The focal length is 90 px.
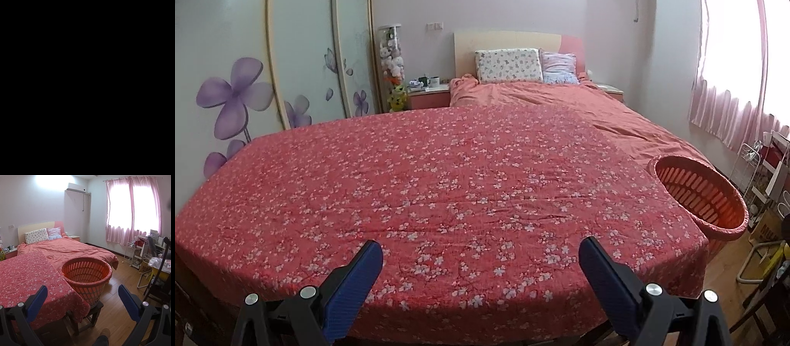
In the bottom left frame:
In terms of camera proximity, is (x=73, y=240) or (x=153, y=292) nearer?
(x=153, y=292)

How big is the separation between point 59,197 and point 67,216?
2.445 ft

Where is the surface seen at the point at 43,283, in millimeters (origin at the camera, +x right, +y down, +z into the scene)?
(-165, 89, 300)

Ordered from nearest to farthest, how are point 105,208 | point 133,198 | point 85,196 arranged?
1. point 133,198
2. point 105,208
3. point 85,196

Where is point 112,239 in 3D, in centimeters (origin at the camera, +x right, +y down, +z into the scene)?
(85.1, -68.7, 261.6)

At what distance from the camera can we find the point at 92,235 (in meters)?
3.26

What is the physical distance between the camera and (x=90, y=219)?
3118 millimetres

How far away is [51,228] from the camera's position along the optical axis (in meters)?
2.38

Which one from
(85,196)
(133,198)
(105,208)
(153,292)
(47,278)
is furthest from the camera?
(85,196)

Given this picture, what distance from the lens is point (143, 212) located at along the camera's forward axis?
1.60 meters

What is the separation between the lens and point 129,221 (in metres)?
1.99

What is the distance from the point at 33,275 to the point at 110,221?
2728 millimetres

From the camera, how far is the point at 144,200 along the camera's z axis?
4.705 feet

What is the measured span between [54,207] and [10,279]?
272.9 centimetres

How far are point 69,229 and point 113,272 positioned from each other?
213.2cm

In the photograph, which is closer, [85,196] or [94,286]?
[94,286]

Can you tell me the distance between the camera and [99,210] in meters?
2.69

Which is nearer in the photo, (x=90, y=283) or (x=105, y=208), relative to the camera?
(x=90, y=283)

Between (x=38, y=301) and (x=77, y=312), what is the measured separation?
30.1cm

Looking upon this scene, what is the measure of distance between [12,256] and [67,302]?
7.450 ft

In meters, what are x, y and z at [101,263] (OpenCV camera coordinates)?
(0.099, 0.018, 0.523)

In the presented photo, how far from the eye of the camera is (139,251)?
1.79 m

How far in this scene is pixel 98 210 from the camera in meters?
2.71
